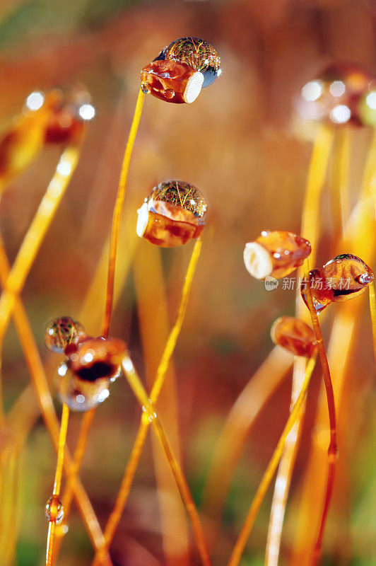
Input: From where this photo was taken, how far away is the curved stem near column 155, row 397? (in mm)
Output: ~30 millimeters
